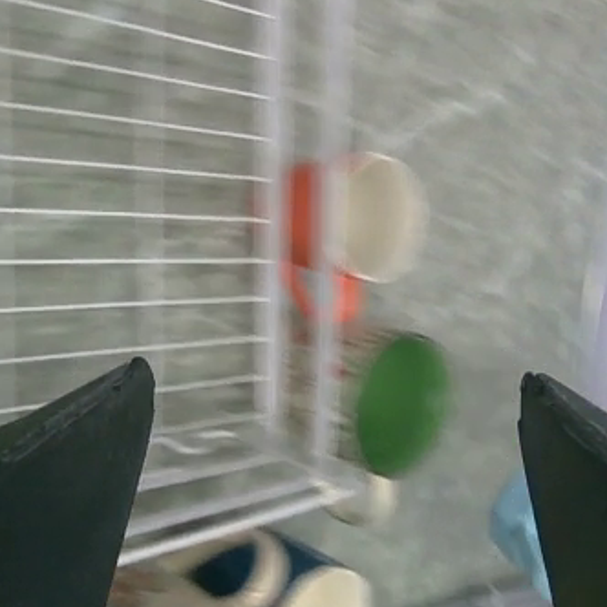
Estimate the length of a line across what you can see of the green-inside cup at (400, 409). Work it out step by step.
True size ≈ 10.1 cm
Edge pixels: (386, 476), (417, 335)
Size in the image = √((417 − 386)² + (476 − 335)²) = 144 px
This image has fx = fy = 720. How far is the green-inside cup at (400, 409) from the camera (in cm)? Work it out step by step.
Distance from the camera = focal length × true size ÷ size in the image = 720 × 10.1 ÷ 144 = 50.5 cm
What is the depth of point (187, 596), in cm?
39.9
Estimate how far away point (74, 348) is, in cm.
44.3
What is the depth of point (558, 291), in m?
0.83
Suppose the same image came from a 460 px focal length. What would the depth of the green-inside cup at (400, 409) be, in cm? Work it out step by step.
Distance from the camera = focal length × true size ÷ size in the image = 460 × 10.1 ÷ 144 = 32.3 cm
